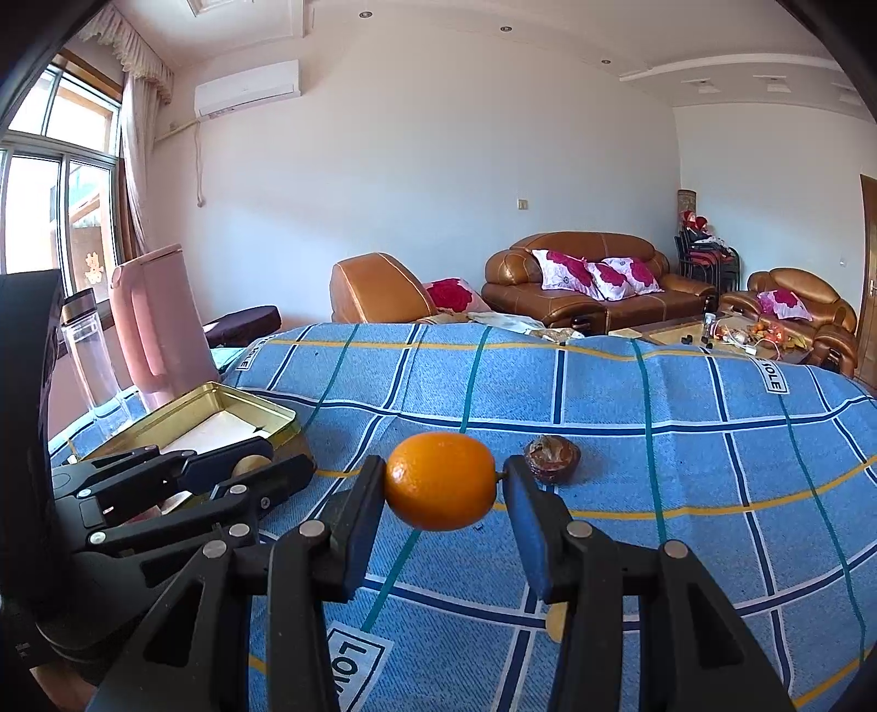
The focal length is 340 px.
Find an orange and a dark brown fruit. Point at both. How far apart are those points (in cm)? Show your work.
Orange: at (439, 481), depth ≈ 10.1 cm
Dark brown fruit: at (551, 459), depth ≈ 22.2 cm
Difference in the image plane ≈ 8.1 cm
Depth difference = 22.2 - 10.1 = 12.1 cm
Total distance = √(difference in the image plane² + depth difference²) = √(8.1² + 12.1²) = 14.6 cm
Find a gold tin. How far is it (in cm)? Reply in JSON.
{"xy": [219, 408], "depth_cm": 34.0}
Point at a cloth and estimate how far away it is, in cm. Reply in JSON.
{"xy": [658, 449], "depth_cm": 22.2}
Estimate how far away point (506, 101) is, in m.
2.103
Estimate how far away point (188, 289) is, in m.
0.360
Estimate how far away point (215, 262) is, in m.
1.936
